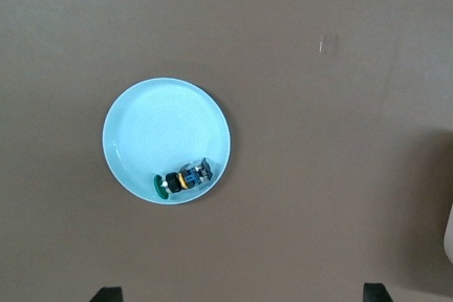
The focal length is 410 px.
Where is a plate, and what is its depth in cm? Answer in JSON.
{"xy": [165, 125], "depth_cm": 59.6}
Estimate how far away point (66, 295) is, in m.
0.64
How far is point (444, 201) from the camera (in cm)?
61.2
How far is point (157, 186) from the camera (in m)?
0.58
